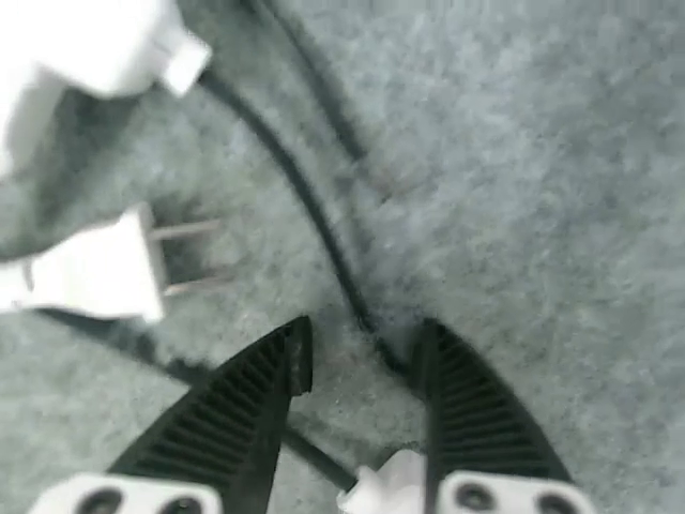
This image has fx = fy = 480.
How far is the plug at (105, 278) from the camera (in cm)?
10.3
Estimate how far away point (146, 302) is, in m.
0.099
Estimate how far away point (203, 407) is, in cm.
9.2
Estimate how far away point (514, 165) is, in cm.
11.4
